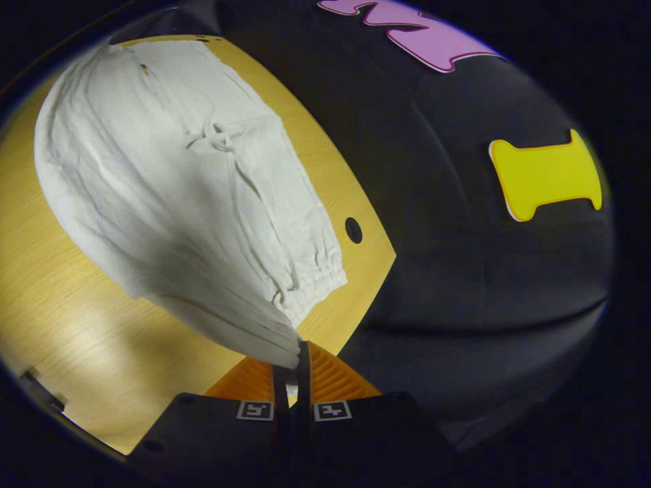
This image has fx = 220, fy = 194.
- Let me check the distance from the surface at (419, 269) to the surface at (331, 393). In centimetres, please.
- 52.2 cm.
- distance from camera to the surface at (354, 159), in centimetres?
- 46.9 cm.
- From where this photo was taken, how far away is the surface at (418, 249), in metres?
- 0.503 m.
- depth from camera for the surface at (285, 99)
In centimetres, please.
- 39.8 cm.
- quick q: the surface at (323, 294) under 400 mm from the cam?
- Yes.
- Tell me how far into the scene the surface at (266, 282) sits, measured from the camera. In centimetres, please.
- 23.0 cm.
